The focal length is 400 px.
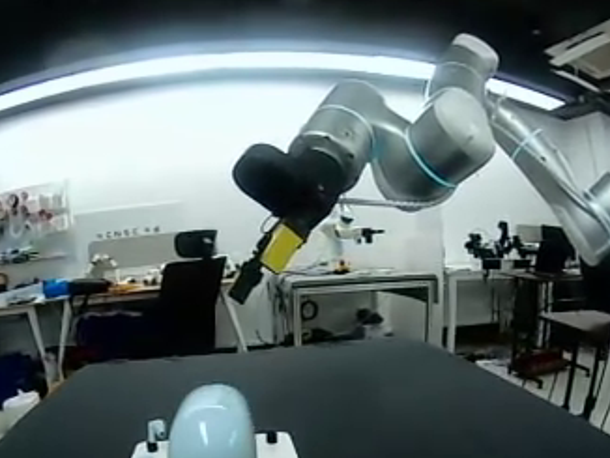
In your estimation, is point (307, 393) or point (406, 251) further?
point (406, 251)

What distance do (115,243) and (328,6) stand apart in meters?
2.662

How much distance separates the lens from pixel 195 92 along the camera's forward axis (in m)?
3.189

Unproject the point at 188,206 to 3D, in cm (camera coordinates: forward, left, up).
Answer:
(304.5, 91.1, 19.6)

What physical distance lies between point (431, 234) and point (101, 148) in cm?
272.6

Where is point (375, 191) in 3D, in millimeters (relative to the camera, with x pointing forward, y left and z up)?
(3302, -593, 329)

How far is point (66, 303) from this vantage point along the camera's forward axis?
2339mm

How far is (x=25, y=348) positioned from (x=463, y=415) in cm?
326.3

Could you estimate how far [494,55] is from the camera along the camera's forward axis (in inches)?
27.13

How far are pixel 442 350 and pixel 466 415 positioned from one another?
0.924 ft

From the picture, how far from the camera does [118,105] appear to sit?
3043 millimetres

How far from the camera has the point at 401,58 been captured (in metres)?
3.035

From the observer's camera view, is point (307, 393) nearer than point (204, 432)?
No

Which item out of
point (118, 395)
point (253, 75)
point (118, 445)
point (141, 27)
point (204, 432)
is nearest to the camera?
point (204, 432)

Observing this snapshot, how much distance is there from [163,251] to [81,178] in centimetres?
96.6

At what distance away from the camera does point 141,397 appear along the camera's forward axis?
48.1 cm

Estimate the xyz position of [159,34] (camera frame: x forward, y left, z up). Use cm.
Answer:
(269.3, 100.6, 159.0)

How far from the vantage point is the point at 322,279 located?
2366mm

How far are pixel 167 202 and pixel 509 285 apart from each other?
10.472 ft

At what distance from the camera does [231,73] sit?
3220 mm

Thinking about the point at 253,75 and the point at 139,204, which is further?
the point at 253,75

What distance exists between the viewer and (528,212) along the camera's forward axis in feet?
12.068

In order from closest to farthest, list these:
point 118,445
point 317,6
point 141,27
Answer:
point 118,445, point 141,27, point 317,6
